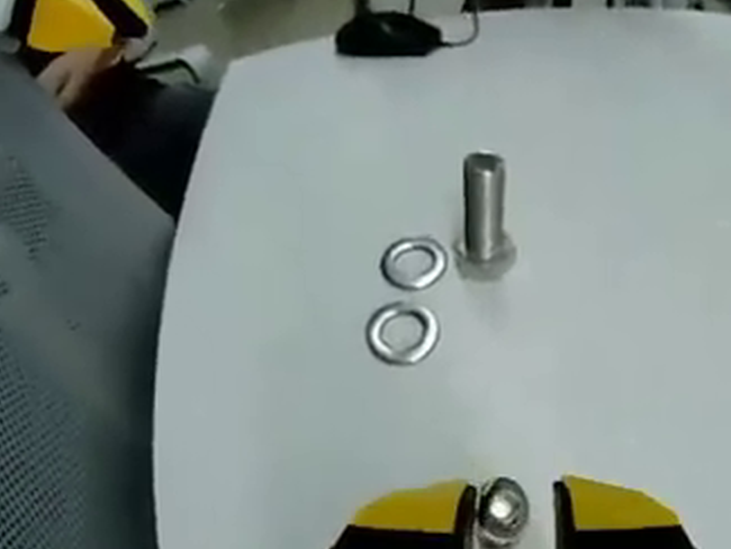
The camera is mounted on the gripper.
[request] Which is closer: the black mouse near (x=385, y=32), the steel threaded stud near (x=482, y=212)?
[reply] steel threaded stud
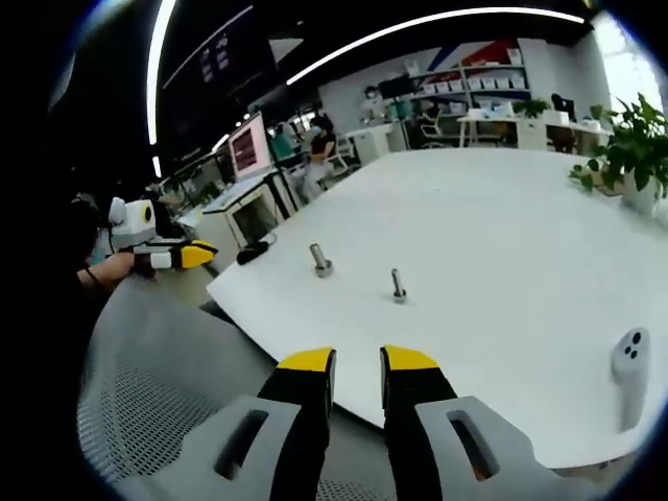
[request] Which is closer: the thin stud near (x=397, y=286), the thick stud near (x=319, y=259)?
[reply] thin stud
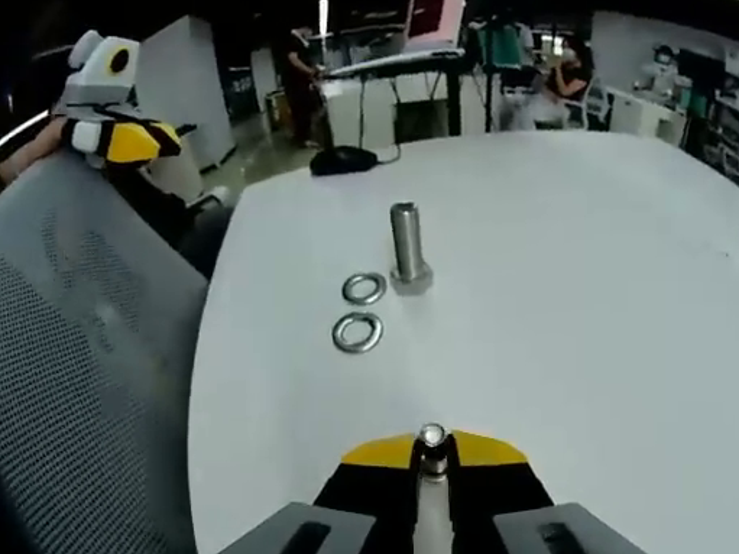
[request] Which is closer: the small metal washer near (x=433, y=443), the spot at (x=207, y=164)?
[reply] small metal washer near (x=433, y=443)
